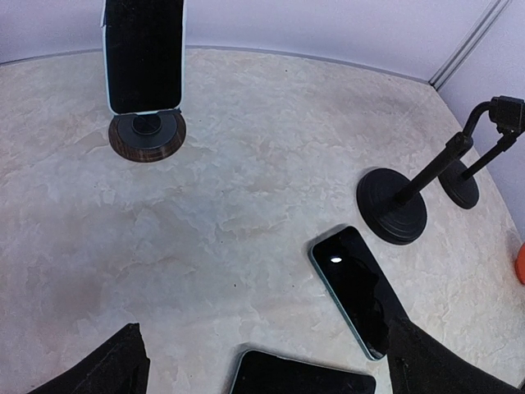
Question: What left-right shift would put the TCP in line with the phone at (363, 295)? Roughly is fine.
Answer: Right: 107 millimetres.

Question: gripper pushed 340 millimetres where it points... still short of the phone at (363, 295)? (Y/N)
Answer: N.

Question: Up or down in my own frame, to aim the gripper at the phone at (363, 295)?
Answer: Down.

